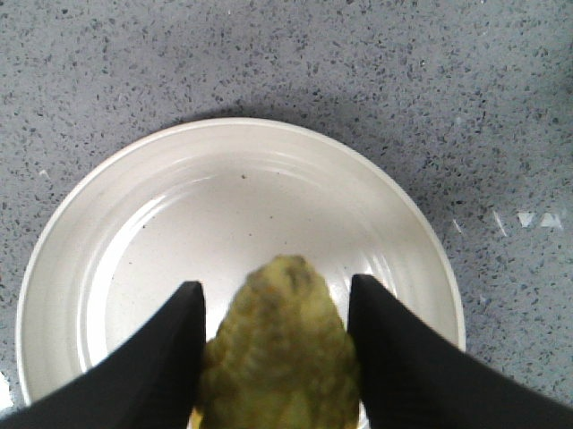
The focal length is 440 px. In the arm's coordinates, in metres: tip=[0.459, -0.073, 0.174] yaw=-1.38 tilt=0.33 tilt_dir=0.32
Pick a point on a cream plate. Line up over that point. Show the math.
Cream plate: at (200, 201)
Spot straight below the gripper: (277, 307)
Offset right in the picture ≈ -0.042 m
Offset up in the picture ≈ 0.021 m
Picture right, in the arm's axes = (cos(yaw), sin(yaw)) = (cos(-1.38), sin(-1.38)) = (0.190, -0.982)
Picture up, in the arm's axes = (-sin(yaw), cos(yaw)) = (0.982, 0.190)
Move = offset right * picture right + offset up * picture up = -0.042 * (0.190, -0.982) + 0.021 * (0.982, 0.190) = (0.013, 0.045) m
Goal = tip + move = (0.459, -0.073) + (0.013, 0.045) = (0.472, -0.028) m
Length of the move = sqrt(0.013^2 + 0.045^2) = 0.047 m
Lined up to begin with (within 0.02 m)? 0.047 >= 0.02, so no
